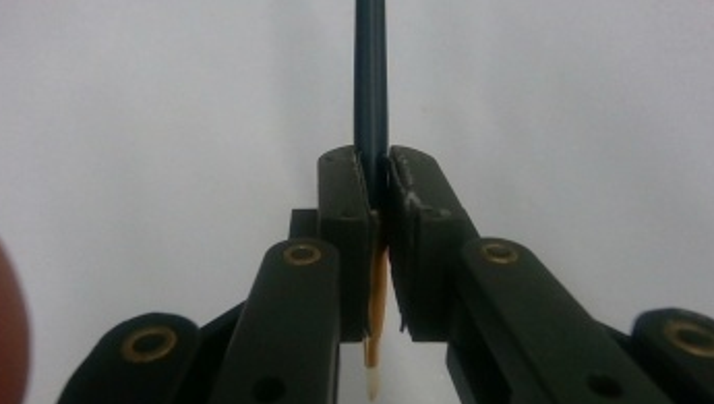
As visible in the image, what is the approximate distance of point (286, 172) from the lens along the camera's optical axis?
0.170m

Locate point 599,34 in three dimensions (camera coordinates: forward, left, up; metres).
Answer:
(0.187, -0.099, 0.069)

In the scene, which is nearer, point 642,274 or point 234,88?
point 642,274

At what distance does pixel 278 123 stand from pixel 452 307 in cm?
11.8

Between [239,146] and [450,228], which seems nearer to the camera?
[450,228]

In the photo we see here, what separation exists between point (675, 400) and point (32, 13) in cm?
25.2

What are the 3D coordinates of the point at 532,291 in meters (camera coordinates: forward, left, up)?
(0.067, -0.026, -0.013)

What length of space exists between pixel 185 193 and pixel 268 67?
2.41 inches

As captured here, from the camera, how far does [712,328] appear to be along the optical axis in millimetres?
63

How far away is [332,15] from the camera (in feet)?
0.623

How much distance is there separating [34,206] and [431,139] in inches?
6.10

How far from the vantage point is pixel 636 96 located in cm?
17.9

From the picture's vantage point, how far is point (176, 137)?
0.573 feet

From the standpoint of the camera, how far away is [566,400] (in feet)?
0.162

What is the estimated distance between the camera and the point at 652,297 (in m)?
0.157

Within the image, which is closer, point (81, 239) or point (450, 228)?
point (450, 228)

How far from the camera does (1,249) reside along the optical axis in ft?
0.534
